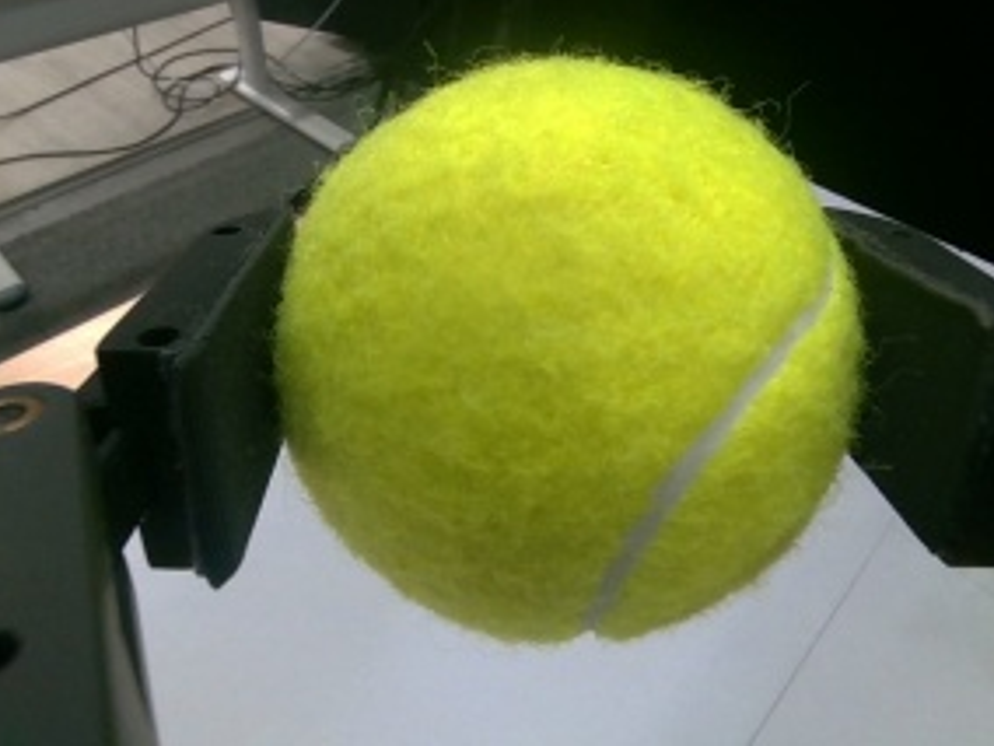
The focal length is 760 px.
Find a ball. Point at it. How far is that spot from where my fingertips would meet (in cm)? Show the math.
Where the fingertips would meet: at (536, 292), depth ≈ 10.8 cm
Ball: at (558, 341), depth ≈ 5.4 cm
Ahead = object depth - fingertip depth = 5.4 - 10.8 = -5.4 cm
Right of the fingertips ≈ -0.1 cm
Down from the fingertips ≈ 0.6 cm
Straight-line distance = √(ahead² + right² + down²) = √((-5.4)² + (-0.1)² + 0.6²) = 5.4 cm
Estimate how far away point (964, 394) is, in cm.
7.8
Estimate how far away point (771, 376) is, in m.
0.059
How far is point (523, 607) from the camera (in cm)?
6.5
